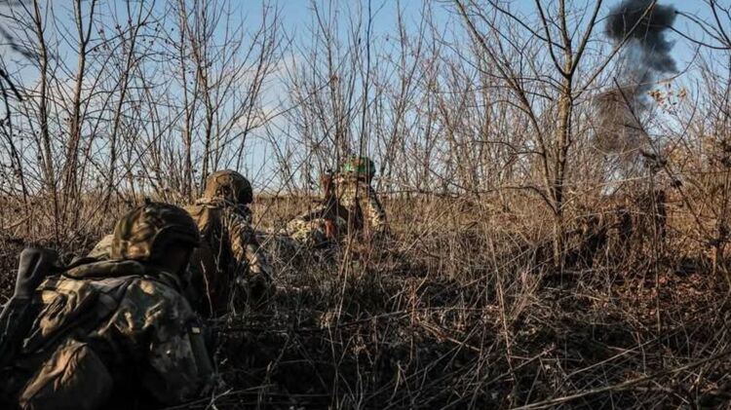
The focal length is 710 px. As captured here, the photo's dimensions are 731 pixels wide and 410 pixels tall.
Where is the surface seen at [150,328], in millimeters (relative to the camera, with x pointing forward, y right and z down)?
(2518, -760, 438)

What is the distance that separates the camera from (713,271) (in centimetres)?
438

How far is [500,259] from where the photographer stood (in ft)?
15.5

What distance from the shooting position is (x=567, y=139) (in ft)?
17.0

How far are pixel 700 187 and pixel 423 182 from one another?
214 cm

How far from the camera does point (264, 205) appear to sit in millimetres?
5039

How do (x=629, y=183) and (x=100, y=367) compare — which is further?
(x=629, y=183)

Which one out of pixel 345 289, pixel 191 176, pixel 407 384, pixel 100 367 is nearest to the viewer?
pixel 100 367

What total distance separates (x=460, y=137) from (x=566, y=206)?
5.73 feet

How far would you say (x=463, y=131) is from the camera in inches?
269

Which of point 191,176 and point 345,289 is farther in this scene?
point 191,176

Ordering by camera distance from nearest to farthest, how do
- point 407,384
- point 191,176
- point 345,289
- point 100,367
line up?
point 100,367 → point 407,384 → point 345,289 → point 191,176

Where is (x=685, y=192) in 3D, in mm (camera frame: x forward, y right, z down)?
(4539, 2042, -81)

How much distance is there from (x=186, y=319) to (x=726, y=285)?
11.1 feet

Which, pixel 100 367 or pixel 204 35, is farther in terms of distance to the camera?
pixel 204 35

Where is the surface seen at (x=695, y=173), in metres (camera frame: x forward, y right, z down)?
(4.47, 2.07, -0.20)

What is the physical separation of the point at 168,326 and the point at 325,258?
7.19 feet

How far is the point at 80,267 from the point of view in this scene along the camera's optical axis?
2.69 meters

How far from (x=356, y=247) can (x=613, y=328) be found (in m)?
1.62

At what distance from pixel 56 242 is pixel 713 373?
4.06 metres

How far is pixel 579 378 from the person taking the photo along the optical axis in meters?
3.55

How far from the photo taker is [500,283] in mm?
3750

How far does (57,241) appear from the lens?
480 centimetres
